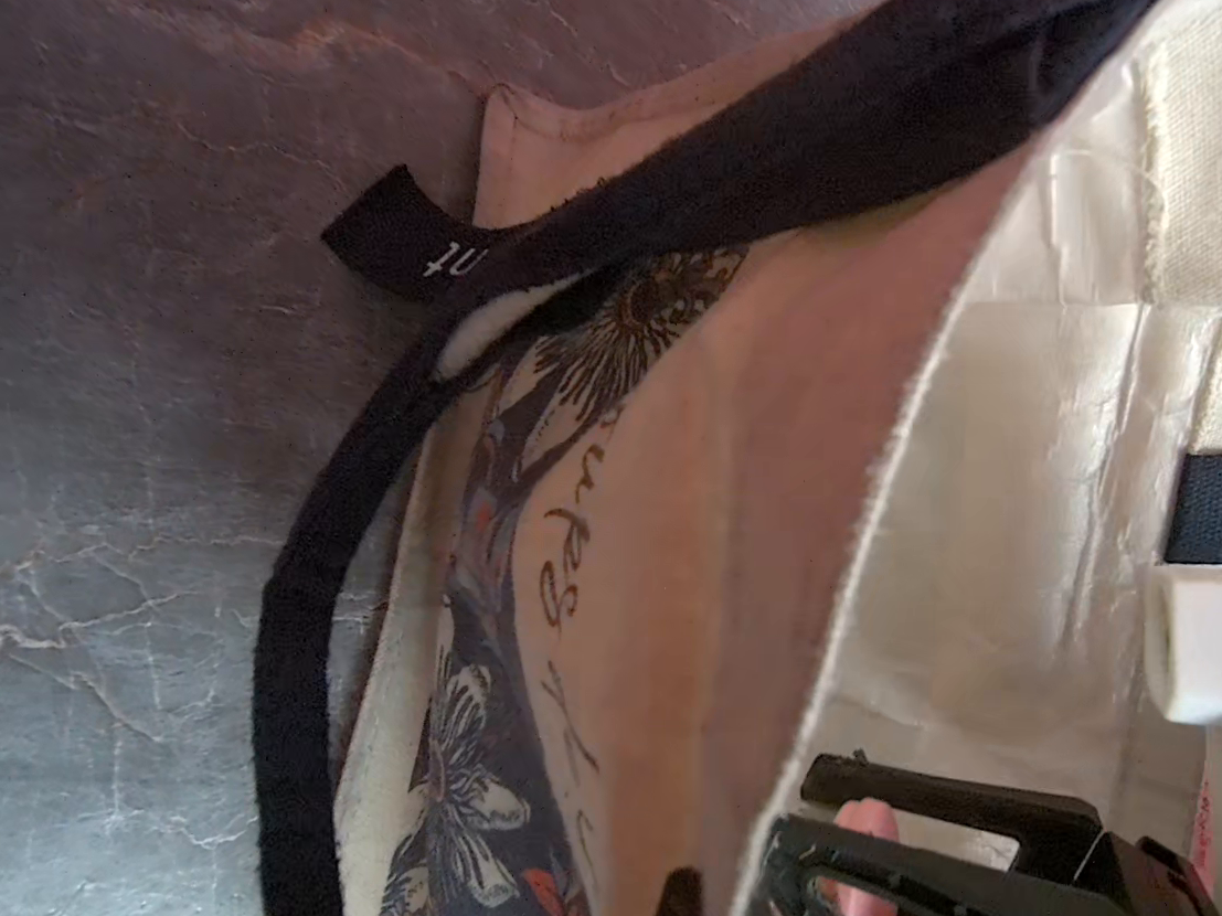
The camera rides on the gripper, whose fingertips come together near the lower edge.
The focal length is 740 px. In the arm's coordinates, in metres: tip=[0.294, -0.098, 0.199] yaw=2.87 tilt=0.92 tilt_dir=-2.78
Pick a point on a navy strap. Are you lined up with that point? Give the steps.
Navy strap: at (300, 628)
Going straight down, the gripper lands at: (622, 854)
Gap right in the image ≈ 0.009 m (as if seen from straight overhead; perspective puts the point's pixel left of the landing spot)
Gap up in the image ≈ 0.011 m
Image right, in the arm's axes = (cos(yaw), sin(yaw)) = (cos(2.87), sin(2.87)) = (-0.963, 0.268)
Image up, in the arm's axes = (-sin(yaw), cos(yaw)) = (-0.268, -0.963)
Move = gap right · image right + gap up · image up = 0.009 · (-0.963, 0.268) + 0.011 · (-0.268, -0.963) = (-0.012, -0.008) m
Target = tip + move = (0.294, -0.098) + (-0.012, -0.008) = (0.282, -0.106) m
Distance to move = √((-0.012)² + (-0.008)²) = 0.014 m
Lined up (within 0.02 m)? 0.014 < 0.02, so yes
